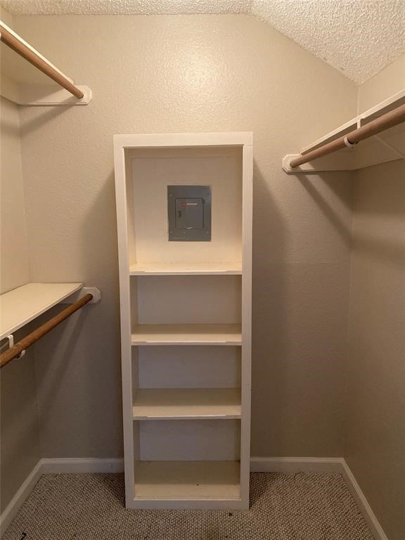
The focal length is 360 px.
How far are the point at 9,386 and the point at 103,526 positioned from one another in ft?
2.57

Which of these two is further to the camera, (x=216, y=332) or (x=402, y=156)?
(x=216, y=332)

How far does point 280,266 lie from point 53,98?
4.62ft

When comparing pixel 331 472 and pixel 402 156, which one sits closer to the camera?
pixel 402 156

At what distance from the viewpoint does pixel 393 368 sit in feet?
4.84

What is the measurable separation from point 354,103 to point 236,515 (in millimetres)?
2072

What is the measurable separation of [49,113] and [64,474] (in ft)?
6.29

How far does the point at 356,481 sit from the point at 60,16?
2724 millimetres

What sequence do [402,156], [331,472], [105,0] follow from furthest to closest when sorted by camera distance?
[331,472] → [105,0] → [402,156]

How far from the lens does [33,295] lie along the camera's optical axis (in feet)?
5.39

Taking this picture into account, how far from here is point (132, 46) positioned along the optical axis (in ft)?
5.78

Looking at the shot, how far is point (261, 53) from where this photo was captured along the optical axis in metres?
1.76

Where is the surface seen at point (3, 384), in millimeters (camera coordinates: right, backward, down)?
(-912, -1661, 525)

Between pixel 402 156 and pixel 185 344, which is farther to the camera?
pixel 185 344

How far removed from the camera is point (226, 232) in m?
1.85

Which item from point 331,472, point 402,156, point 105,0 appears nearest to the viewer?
point 402,156

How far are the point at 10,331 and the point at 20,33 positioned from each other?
1.51m

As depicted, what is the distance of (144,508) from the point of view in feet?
5.77

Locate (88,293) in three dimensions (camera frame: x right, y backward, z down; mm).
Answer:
(-593, -1888, 123)

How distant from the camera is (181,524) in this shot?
168cm

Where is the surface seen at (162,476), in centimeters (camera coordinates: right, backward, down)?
(-21, -188, 107)

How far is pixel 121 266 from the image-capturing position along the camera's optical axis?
5.32ft

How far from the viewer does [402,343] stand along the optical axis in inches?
55.6
